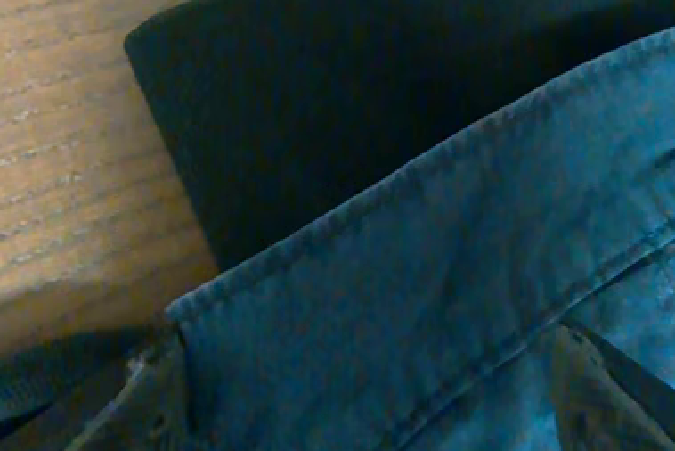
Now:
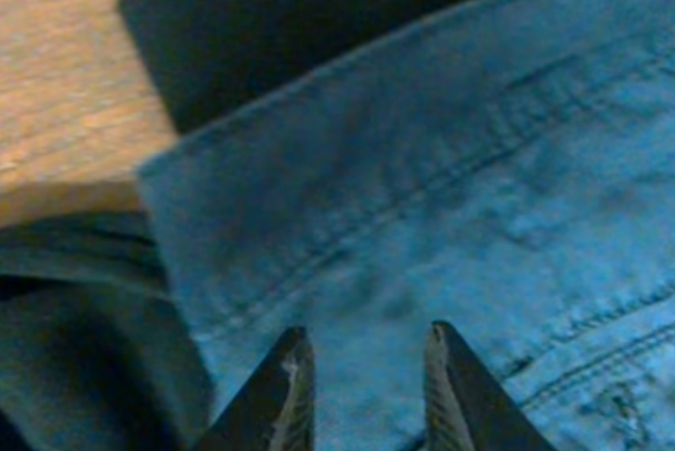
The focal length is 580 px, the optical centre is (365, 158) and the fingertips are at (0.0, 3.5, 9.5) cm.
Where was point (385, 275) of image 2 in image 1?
[512, 432]
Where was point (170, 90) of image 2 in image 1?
[199, 171]
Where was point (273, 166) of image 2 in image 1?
[361, 295]
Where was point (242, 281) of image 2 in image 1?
out of view
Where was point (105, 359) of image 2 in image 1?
out of view
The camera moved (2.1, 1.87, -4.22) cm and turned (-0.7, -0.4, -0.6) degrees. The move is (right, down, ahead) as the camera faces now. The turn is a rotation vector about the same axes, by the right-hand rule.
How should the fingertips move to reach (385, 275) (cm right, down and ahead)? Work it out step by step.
Match in image 1: (512, 432)
Lens distortion: small
Without the rotation = (512, 432) rotated by (0.7, 0.4, 0.6) degrees = (513, 425)
Disparity in y = 425 − 275 = 150 px
Pixels from centre = 425 − 158 = 267 px
Depth = (focal length × move down − pixels from centre × move ahead) / disparity = (580 × 1.87 − 267 × (-4.22)) / 150 = (1084.6 − (-1126.74)) / 150 = 2211.34 / 150 = 14.7 cm
Right of the camera = (x − centre x) × depth / focal length = (385 − 365) × 14.7 / 580 = 0.5 cm
Down from the camera = (y − centre y) × depth / focal length = (275 − 158) × 14.7 / 580 = 3.0 cm
From the fingertips = (right, down, depth) − fingertips = (0.5, 3.0, 14.7) − (0.0, 3.5, 9.5) = (0.5, -0.5, 5.2) cm
Between the fingers? no
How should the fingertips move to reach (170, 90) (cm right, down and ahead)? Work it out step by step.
Match in image 1: (199, 171)
Lens distortion: small
Without the rotation = (199, 171) rotated by (0.7, 0.4, 0.6) degrees = (203, 162)
Disparity in y = 162 − 90 = 72 px
Pixels from centre = 162 − 158 = 4 px
Depth = (focal length × move down − pixels from centre × move ahead) / disparity = (580 × 1.87 − 4 × (-4.22)) / 72 = (1084.6 − (-16.88)) / 72 = 1101.48 / 72 = 15.3 cm
Right of the camera = (x − centre x) × depth / focal length = (170 − 365) × 15.3 / 580 = -5.1 cm
Down from the camera = (y − centre y) × depth / focal length = (90 − 158) × 15.3 / 580 = -1.8 cm
From the fingertips = (right, down, depth) − fingertips = (-5.1, -1.8, 15.3) − (0.0, 3.5, 9.5) = (-5.1, -5.3, 5.8) cm
Between the fingers? no
